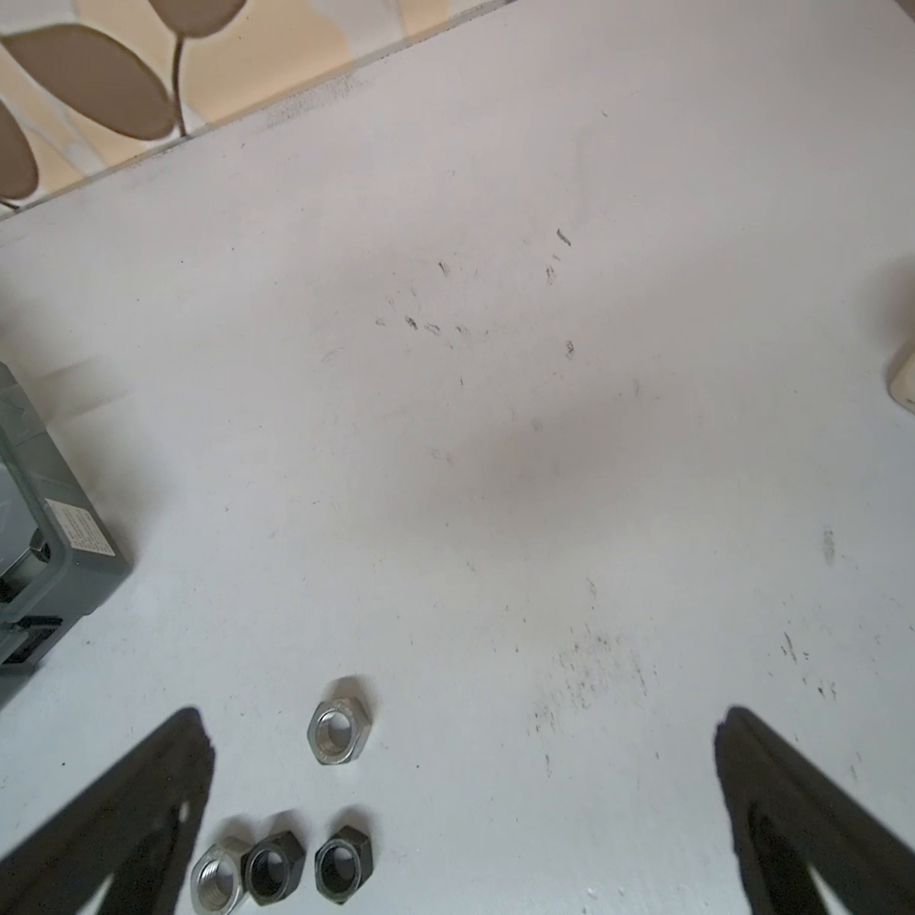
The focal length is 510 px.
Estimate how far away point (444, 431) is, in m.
0.271
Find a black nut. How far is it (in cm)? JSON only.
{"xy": [346, 855], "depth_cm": 21.7}
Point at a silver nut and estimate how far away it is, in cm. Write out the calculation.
Location: (341, 719)
Opposite edges: (308, 737), (370, 724)
Size in pixels = √((370 − 308)² + (737 − 724)²) = 63 px
Real size ≈ 2.8 cm
Depth = focal length × real size ÷ size in pixels = 510 × 2.8 ÷ 63 = 22.7 cm
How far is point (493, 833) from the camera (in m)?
0.210
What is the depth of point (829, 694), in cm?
20.1
